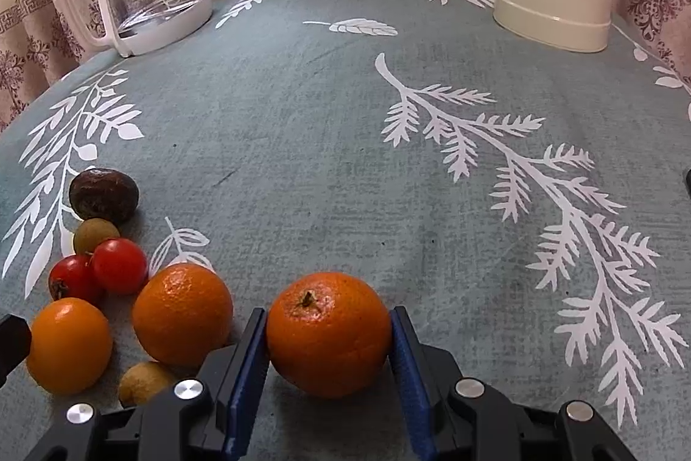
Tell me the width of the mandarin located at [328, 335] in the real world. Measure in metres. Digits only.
0.037
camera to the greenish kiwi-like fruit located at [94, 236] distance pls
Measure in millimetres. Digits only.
165
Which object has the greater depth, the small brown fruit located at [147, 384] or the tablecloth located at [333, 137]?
tablecloth
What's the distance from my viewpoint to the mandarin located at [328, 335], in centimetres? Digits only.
9.9
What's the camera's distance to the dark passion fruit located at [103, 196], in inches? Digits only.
6.9
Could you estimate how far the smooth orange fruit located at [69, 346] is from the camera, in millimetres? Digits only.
110
